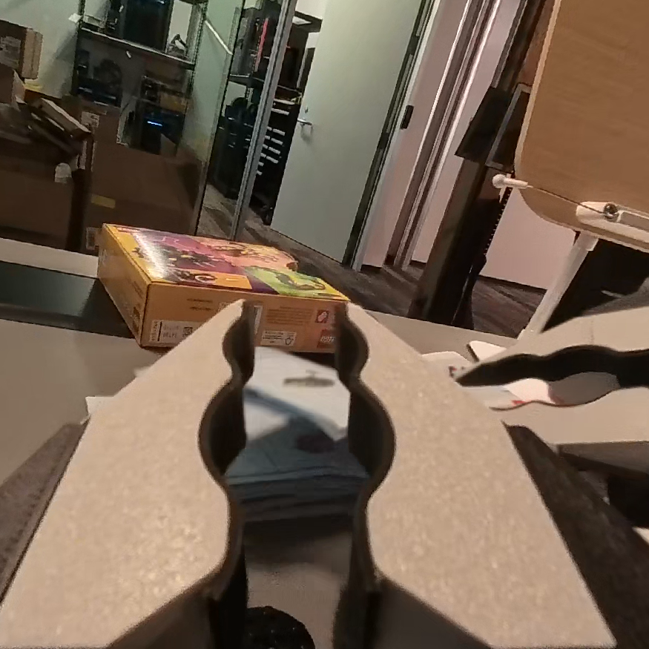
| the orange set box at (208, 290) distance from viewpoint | 39 cm. |
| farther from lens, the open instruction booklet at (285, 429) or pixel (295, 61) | Pixel (295, 61). |
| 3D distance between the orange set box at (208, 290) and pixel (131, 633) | 34 cm. |
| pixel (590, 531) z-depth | 8 cm. |
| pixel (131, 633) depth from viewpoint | 6 cm. |
